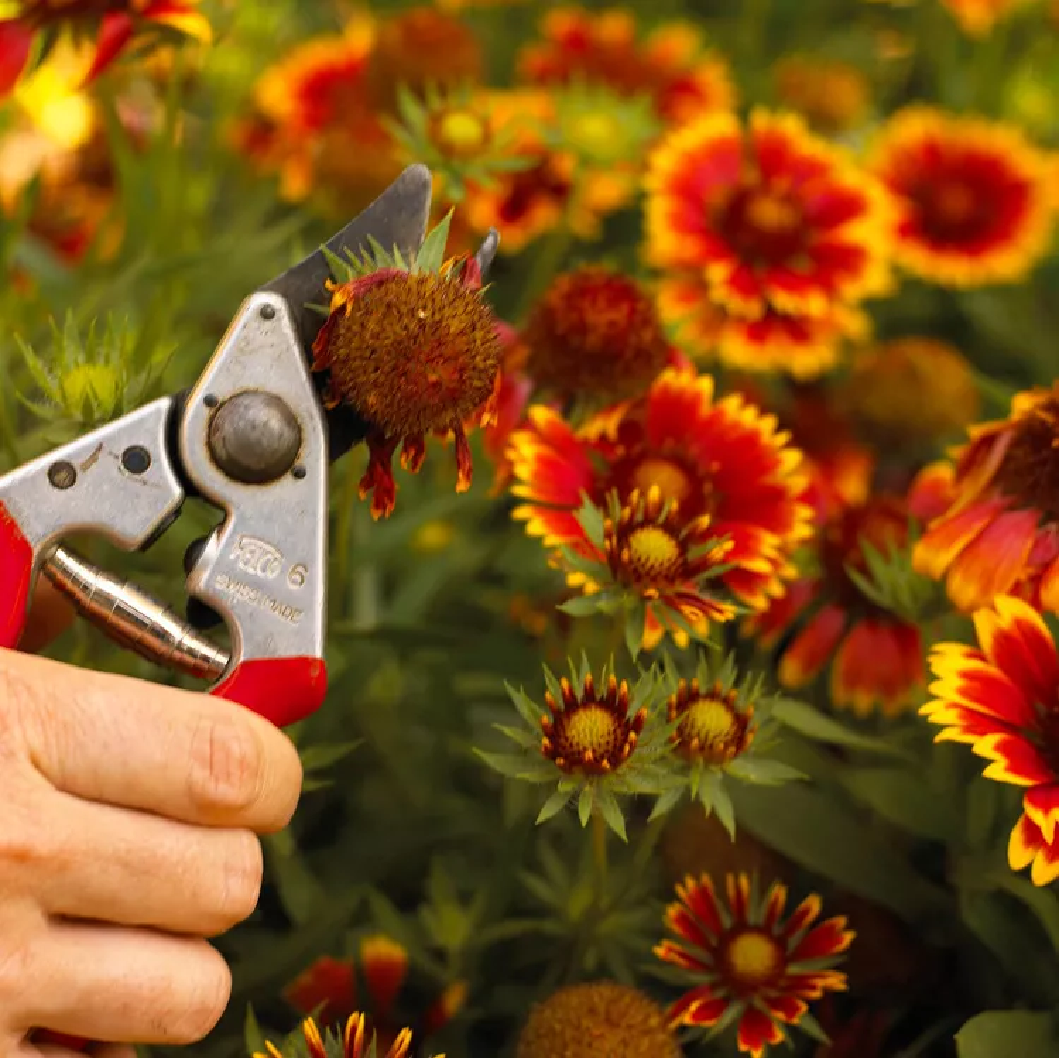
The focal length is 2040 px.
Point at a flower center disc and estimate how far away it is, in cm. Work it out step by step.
Pixel: (751, 959)
Edge pixels: (739, 990), (764, 931)
Span in the image = sqrt((764 - 739)^2 + (990 - 931)^2) = 64 px
True span: about 1.3 cm
Distance from the camera = focal length * true span / span in the image = 2040 * 1.3 / 64 = 41.4 cm
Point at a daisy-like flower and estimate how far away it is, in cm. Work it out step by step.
Pixel: (668, 500)
Edge pixels: (510, 449), (804, 540)
Span in the image = sqrt((804 - 510)^2 + (540 - 449)^2) = 308 px
True span: about 6.4 cm
Distance from the camera = focal length * true span / span in the image = 2040 * 6.4 / 308 = 42.4 cm
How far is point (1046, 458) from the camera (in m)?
0.428
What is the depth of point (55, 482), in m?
0.360
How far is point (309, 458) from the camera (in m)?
0.367
